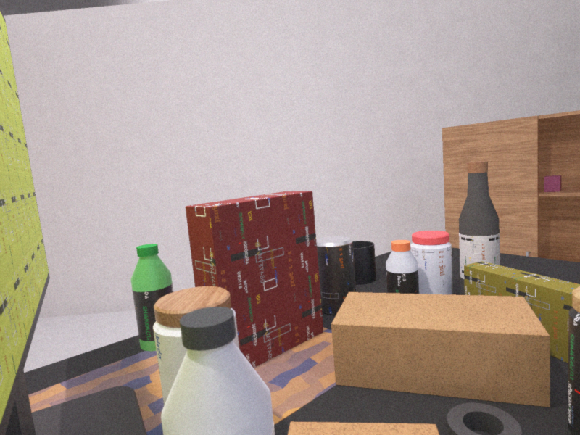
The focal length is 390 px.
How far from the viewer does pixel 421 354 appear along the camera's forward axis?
0.410 m

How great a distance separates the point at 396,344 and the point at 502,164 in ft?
5.000

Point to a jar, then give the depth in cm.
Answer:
(433, 262), 66.3 cm

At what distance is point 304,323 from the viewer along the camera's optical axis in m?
0.559

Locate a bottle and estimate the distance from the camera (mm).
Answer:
(148, 291), 563 mm

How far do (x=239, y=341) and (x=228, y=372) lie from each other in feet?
0.924

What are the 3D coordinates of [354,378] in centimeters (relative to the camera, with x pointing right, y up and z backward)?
(7.2, -18.0, -43.8)

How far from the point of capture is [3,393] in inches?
9.17

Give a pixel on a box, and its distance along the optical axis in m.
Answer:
(261,267), 0.502 m

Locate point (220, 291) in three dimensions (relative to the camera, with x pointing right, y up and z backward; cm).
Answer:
(-6.4, -6.7, -35.8)

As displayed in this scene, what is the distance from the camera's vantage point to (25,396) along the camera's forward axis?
1.118ft

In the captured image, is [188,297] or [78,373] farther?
[78,373]

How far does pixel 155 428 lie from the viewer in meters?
0.398

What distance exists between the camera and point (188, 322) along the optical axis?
21.5 centimetres

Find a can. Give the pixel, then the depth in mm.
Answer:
[335,272], 633 mm

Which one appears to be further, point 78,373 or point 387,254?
point 387,254

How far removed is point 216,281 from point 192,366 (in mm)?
252

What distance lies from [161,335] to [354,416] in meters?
0.210

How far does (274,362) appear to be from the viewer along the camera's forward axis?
20.07 inches

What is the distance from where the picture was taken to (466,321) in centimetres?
41.2

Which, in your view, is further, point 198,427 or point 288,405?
point 288,405
